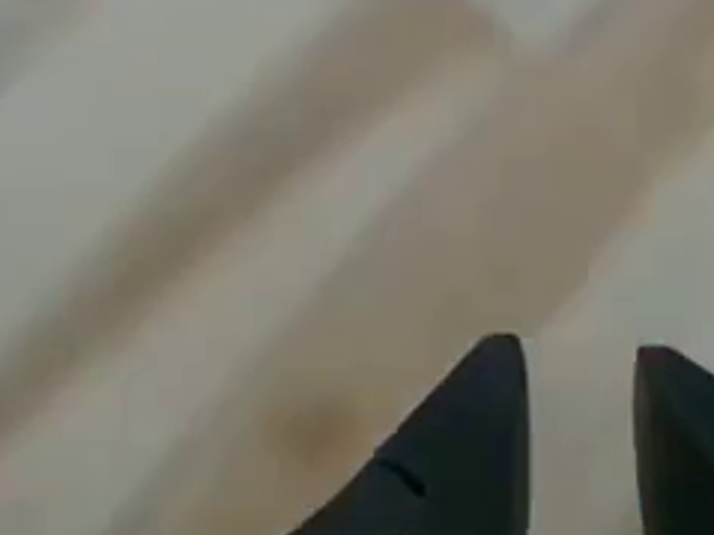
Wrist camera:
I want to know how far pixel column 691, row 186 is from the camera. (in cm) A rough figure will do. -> approx. 22 cm
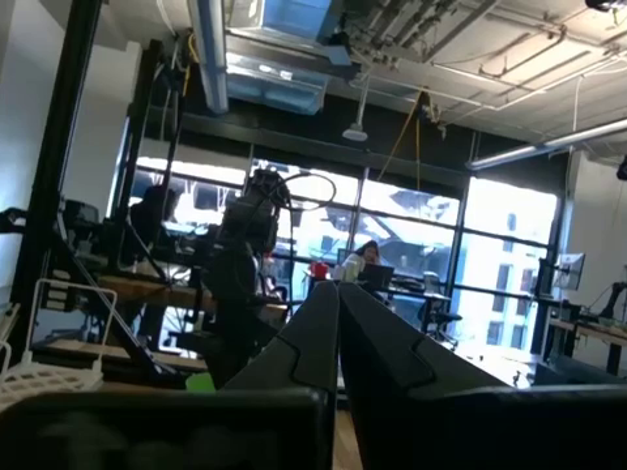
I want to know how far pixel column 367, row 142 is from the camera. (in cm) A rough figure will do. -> approx. 482 cm
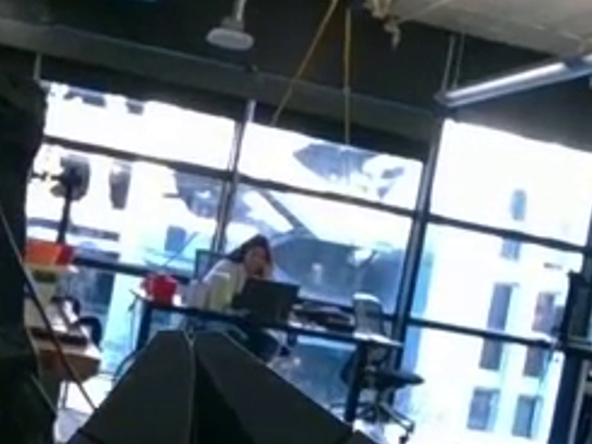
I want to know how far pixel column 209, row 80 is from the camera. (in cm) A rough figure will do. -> approx. 476 cm
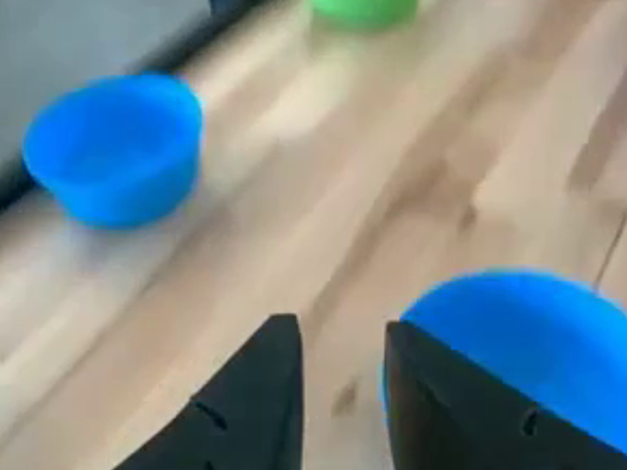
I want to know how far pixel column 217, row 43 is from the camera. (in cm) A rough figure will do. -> approx. 60 cm
